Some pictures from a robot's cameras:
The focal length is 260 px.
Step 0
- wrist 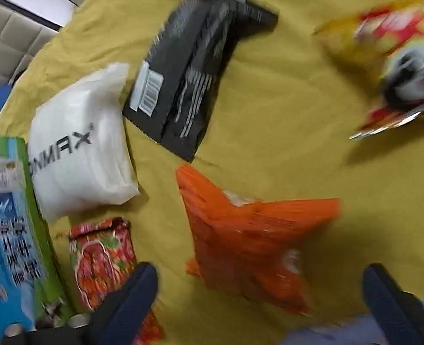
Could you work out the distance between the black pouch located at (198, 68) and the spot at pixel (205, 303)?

14.2 cm

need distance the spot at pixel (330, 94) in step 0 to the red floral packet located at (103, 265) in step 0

18.7 cm

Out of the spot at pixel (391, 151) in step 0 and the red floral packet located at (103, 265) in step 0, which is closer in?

the spot at pixel (391, 151) in step 0

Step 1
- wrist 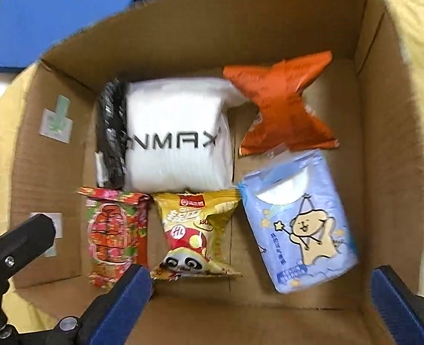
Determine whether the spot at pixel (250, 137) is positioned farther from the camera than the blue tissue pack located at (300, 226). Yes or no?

yes

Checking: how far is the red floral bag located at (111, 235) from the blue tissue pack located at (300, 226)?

17.0 cm

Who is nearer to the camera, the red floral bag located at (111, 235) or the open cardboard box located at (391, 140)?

the open cardboard box

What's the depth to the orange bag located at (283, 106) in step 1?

17.9 cm

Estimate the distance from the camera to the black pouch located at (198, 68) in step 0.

14.5 cm

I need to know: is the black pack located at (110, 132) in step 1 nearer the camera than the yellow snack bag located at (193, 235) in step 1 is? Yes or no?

no

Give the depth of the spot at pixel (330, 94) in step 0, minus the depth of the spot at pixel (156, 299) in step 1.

-12.0 cm

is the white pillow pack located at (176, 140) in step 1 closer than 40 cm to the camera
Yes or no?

yes

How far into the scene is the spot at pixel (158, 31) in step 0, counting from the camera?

16.1 cm

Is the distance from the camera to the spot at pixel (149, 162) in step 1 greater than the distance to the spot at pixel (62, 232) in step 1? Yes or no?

no

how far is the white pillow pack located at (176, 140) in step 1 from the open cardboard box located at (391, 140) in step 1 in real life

16.2 cm

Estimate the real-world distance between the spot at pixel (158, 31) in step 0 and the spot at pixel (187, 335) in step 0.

20.8 cm

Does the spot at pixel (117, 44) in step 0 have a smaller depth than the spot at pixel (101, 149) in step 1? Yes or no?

yes

